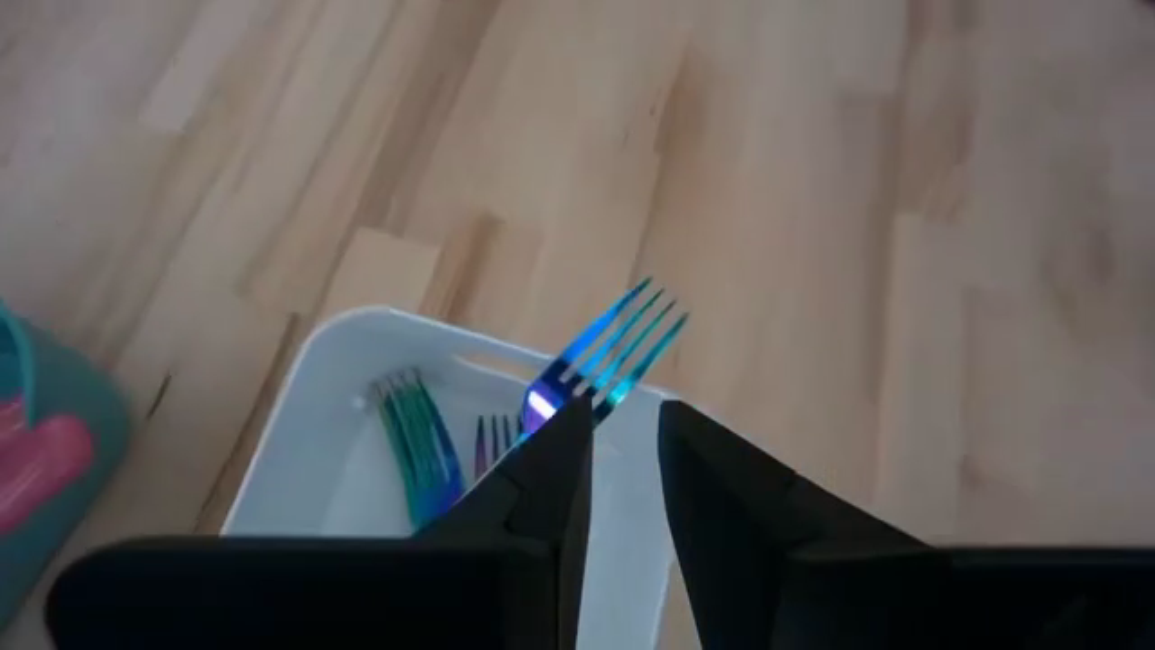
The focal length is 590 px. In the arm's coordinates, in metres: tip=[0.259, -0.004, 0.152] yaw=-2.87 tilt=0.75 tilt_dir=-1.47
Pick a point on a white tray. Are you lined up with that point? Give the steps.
White tray: pixel (322, 488)
Spot straight below the gripper: (550, 509)
Gap right in the picture ≈ -0.094 m
Gap up in the picture ≈ 0.006 m
Picture right, in the arm's axes = (cos(yaw), sin(yaw)) = (cos(-2.87), sin(-2.87)) = (-0.963, -0.268)
Picture up, in the arm's axes = (-sin(yaw), cos(yaw)) = (0.268, -0.963)
Move = gap right * picture right + gap up * picture up = -0.094 * (-0.963, -0.268) + 0.006 * (0.268, -0.963) = (0.092, 0.019) m
New position = tip + move = (0.259, -0.004) + (0.092, 0.019) = (0.351, 0.015) m
Distance to move = sqrt(0.092^2 + 0.019^2) = 0.094 m
Lined up (within 0.02 m)? 0.094 >= 0.02, so no
